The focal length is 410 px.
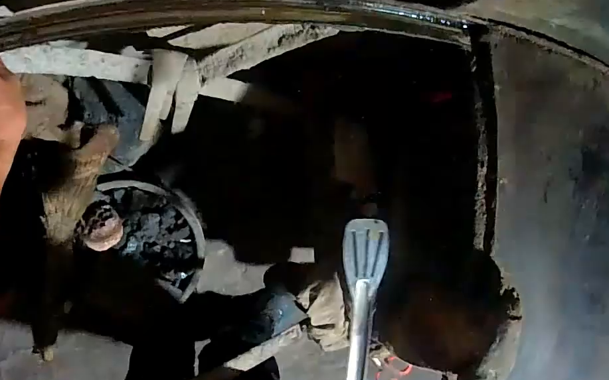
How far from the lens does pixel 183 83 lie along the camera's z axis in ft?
1.855

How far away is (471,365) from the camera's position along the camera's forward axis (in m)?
0.488

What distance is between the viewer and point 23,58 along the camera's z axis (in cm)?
39.3

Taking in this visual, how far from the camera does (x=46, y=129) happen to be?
55.4 centimetres

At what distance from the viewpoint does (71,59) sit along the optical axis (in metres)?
0.431

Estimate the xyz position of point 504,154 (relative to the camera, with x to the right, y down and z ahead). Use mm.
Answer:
(255, -53, 467)

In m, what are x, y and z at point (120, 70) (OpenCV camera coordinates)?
(-0.234, -0.169, 0.494)

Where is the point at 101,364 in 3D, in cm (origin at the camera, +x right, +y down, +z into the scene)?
(-56.2, 49.9, 97.8)

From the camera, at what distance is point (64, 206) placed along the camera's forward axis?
71.6 centimetres

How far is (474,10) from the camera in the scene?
1.448 feet

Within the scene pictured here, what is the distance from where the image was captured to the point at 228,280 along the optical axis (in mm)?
1127

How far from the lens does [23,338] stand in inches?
36.61
